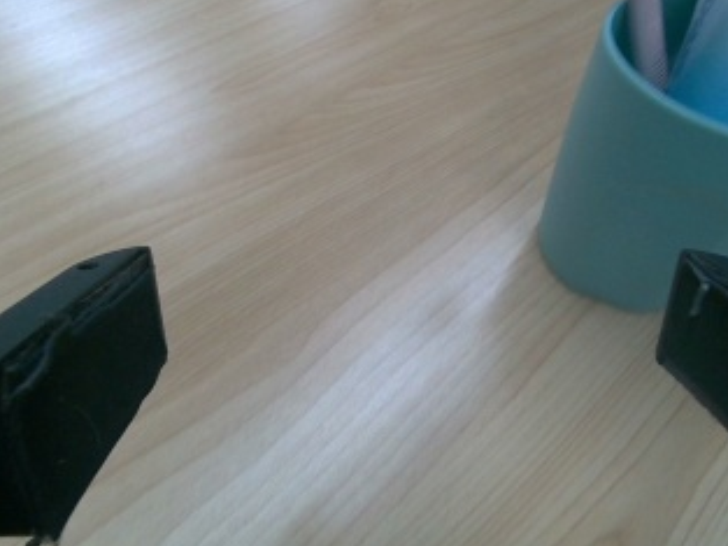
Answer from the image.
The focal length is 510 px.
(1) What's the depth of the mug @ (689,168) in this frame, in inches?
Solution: 6 in
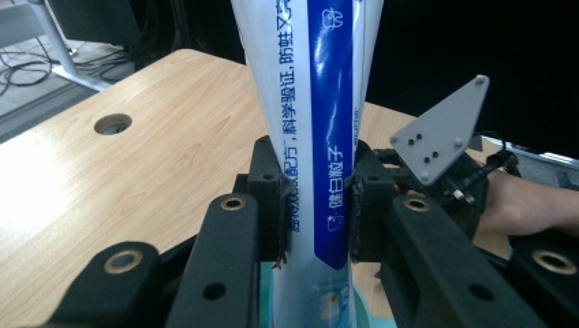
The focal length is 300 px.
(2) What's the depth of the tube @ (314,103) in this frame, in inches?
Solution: 3 in
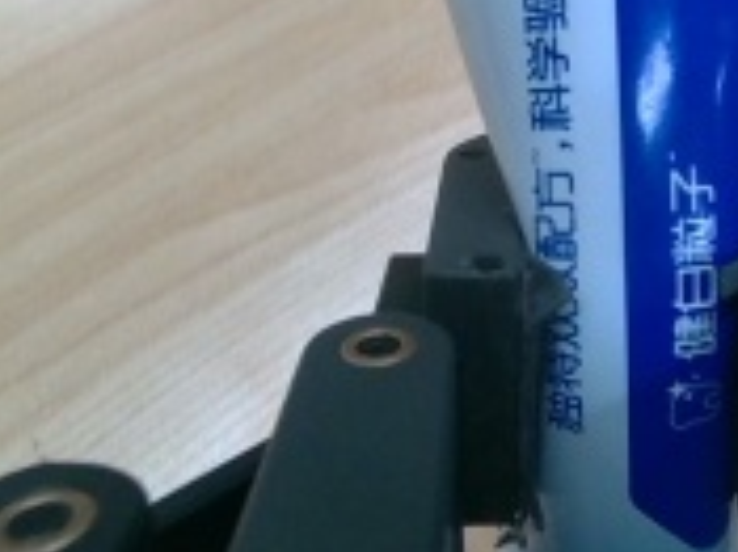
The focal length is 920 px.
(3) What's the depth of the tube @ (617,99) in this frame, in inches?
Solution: 3 in
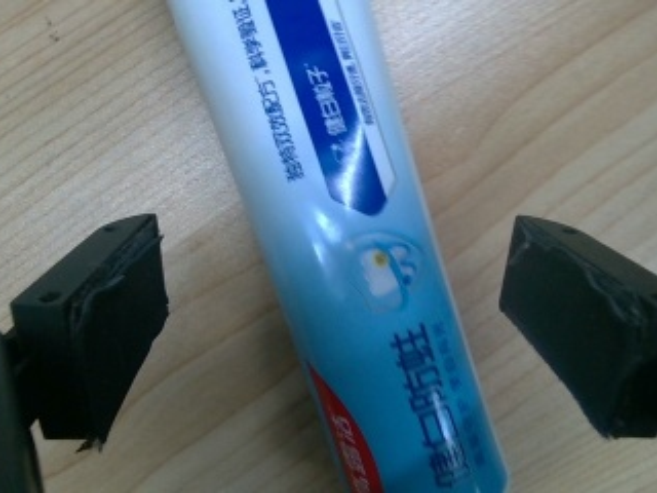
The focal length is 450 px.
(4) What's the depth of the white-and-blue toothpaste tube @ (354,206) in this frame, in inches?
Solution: 4 in
